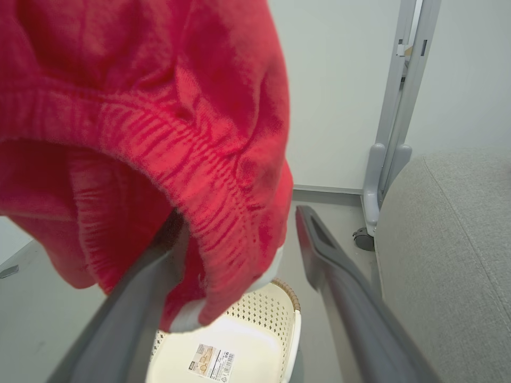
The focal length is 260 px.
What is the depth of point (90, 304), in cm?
66.4
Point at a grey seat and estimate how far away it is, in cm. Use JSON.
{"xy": [476, 246], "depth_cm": 28.6}
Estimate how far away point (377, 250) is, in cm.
55.2
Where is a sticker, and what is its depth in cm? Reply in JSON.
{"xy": [211, 363], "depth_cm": 50.9}
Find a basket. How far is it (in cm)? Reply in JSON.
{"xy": [237, 351], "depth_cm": 52.3}
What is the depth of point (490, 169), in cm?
37.1
